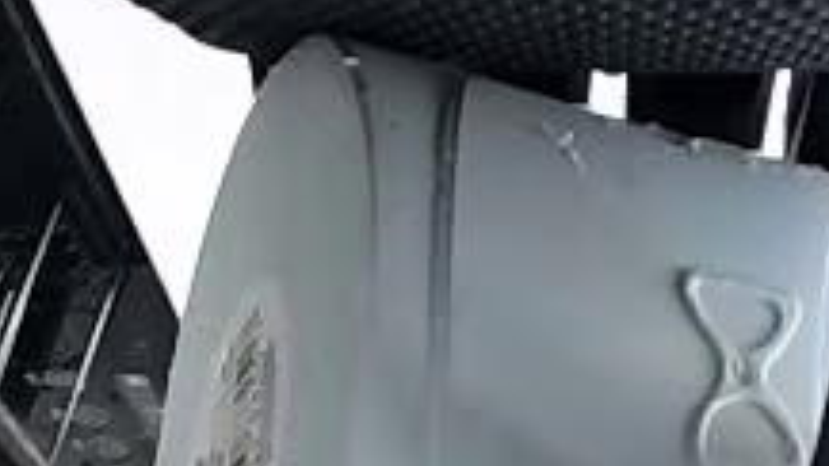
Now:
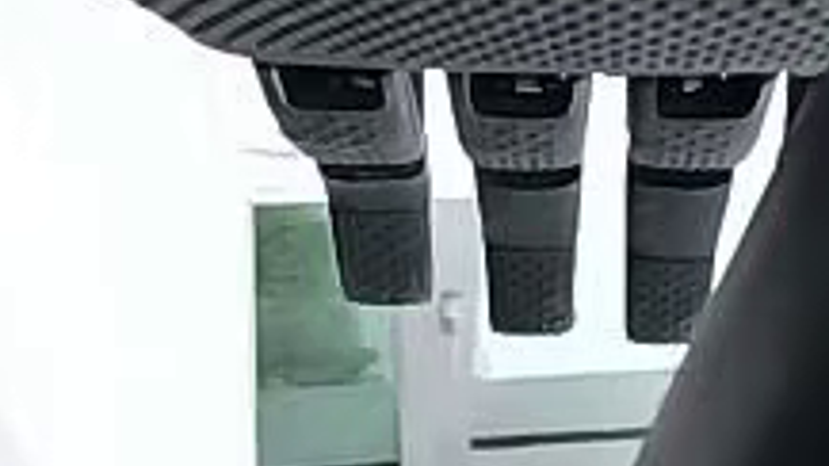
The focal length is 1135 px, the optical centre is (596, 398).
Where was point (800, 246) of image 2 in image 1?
on the gripper
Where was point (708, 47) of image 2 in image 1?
on the gripper
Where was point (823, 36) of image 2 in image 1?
on the gripper
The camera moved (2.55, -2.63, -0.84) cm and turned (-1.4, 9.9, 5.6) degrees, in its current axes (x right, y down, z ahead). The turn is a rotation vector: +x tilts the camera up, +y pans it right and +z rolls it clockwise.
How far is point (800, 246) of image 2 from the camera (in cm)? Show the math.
Match in image 1: it moves with the camera, so can't triangulate
Estimated depth ≈ 5.4 cm
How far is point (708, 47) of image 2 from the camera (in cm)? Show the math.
Match in image 1: it moves with the camera, so can't triangulate
Estimated depth ≈ 8.0 cm
